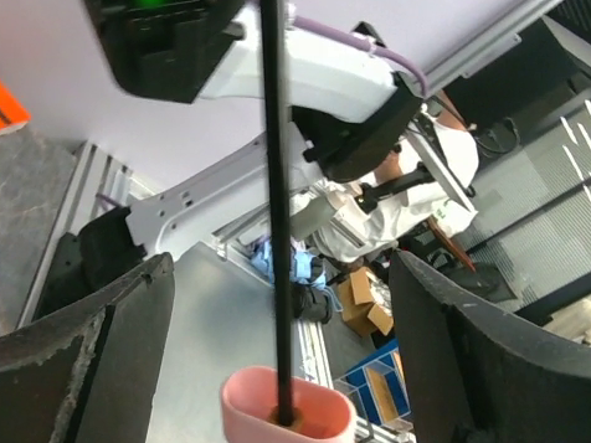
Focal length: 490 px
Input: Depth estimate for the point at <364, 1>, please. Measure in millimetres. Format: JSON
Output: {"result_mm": 662}
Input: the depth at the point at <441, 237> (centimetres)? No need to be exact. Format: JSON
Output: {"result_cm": 335}
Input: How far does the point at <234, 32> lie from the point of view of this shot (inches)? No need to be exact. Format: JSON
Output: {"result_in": 10}
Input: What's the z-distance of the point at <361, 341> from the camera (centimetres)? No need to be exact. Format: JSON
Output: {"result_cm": 311}
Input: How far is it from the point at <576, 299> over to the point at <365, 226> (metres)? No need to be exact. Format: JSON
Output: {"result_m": 2.93}
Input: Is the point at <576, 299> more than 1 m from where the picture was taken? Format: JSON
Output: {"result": true}
